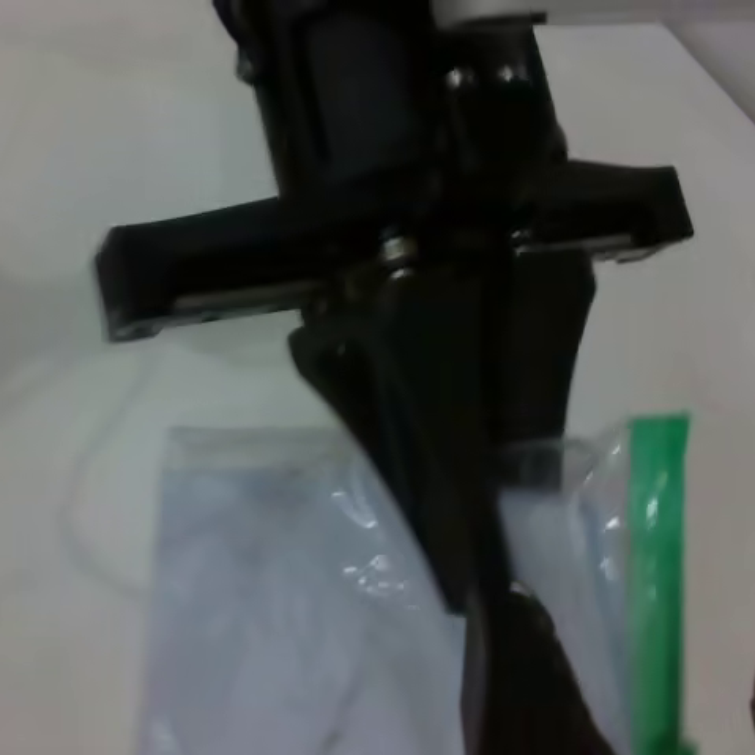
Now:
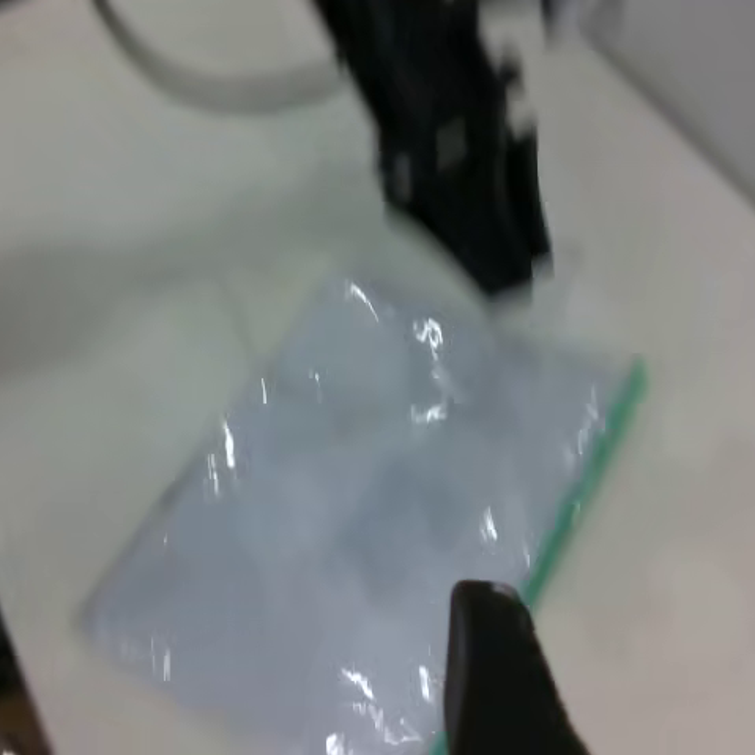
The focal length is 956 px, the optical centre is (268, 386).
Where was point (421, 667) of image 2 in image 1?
out of view
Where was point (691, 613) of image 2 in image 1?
out of view
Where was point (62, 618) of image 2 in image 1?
out of view
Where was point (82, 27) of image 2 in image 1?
out of view
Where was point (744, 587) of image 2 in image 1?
out of view
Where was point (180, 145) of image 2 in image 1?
[121, 105]
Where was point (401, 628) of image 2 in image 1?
out of view
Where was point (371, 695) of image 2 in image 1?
out of view
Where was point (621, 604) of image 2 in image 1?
out of view
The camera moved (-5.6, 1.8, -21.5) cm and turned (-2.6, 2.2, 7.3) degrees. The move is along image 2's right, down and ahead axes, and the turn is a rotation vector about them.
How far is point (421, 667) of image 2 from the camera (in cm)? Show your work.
In image 1: out of view, so can't triangulate
Estimated depth ≈ 54.5 cm
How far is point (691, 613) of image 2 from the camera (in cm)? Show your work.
In image 1: out of view, so can't triangulate
Estimated depth ≈ 53.2 cm
